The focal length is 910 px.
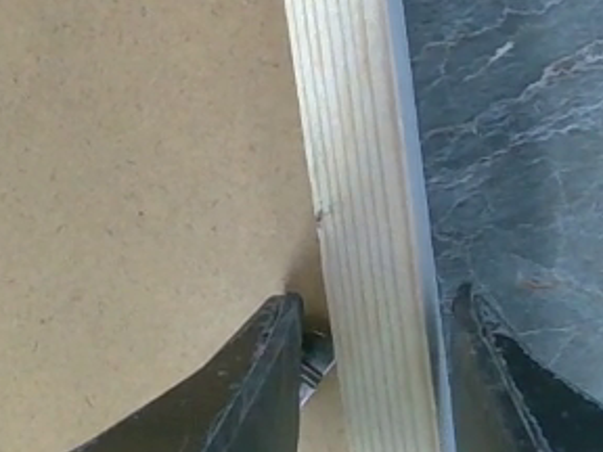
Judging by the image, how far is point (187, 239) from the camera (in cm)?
15.5

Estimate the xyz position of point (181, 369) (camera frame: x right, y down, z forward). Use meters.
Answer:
(-0.021, 0.025, 0.161)

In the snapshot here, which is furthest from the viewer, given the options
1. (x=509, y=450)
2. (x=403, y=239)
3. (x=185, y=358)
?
(x=185, y=358)

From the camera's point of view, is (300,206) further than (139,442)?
Yes

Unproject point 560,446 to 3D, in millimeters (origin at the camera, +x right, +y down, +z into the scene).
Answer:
(24, 20, 82)

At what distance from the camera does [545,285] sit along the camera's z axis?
0.15 metres

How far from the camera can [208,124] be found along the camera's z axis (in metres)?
0.15

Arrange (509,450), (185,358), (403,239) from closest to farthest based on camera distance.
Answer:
(509,450), (403,239), (185,358)

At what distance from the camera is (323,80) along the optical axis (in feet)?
0.45

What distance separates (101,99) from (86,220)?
2.1 cm

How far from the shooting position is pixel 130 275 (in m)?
0.16

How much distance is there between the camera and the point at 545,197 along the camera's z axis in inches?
5.92

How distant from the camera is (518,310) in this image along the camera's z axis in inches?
6.15

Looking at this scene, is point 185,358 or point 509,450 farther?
point 185,358

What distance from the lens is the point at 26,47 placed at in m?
0.15

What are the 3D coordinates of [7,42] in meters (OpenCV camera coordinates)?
(-0.048, -0.030, 0.153)

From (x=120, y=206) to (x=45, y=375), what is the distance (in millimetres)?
35

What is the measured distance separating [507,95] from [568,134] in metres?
0.01

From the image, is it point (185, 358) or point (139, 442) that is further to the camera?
point (185, 358)

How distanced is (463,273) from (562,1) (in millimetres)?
49

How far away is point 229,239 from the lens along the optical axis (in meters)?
0.15

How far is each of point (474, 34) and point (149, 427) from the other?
0.285 ft
